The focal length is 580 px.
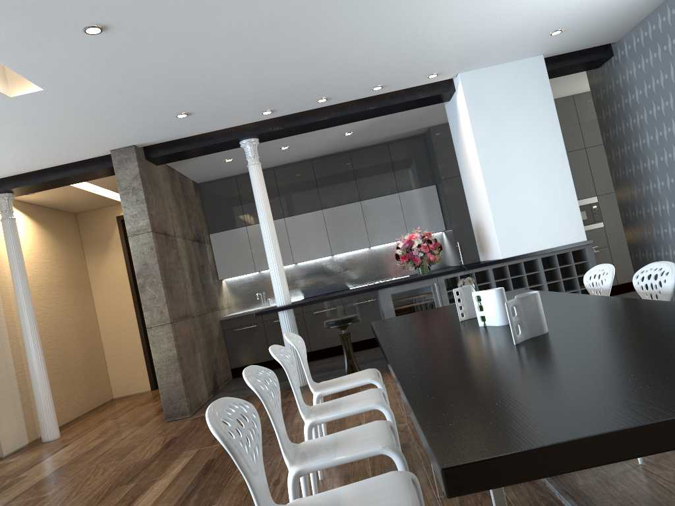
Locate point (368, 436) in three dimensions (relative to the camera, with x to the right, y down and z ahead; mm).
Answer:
(128, 765, 2436)

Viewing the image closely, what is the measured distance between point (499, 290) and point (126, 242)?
7.72m

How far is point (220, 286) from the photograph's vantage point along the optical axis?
905cm

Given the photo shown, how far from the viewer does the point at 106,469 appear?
187 inches

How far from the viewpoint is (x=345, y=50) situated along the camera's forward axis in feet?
16.3

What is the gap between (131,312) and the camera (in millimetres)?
9212

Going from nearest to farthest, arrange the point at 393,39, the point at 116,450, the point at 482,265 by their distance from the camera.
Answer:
1. the point at 393,39
2. the point at 116,450
3. the point at 482,265

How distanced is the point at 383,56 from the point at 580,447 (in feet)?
15.6

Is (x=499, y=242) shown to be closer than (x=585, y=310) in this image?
No

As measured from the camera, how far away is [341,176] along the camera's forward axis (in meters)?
8.99

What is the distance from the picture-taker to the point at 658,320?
6.80ft

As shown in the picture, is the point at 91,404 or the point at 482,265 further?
the point at 91,404

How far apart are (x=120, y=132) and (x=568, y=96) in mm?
6331

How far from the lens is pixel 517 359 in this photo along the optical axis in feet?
6.36

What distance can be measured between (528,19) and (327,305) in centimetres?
474

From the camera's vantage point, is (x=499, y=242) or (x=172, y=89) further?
(x=499, y=242)

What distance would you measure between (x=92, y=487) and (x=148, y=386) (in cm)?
504

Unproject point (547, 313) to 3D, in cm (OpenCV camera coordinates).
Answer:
(102, 30, 285)

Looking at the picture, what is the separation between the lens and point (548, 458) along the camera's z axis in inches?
43.3

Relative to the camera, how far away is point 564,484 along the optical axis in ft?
8.59

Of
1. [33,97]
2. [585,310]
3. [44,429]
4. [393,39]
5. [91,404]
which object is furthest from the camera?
[91,404]

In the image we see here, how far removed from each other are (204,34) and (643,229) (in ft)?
17.6

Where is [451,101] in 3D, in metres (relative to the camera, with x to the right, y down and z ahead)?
(1.35, -1.79, 6.93)
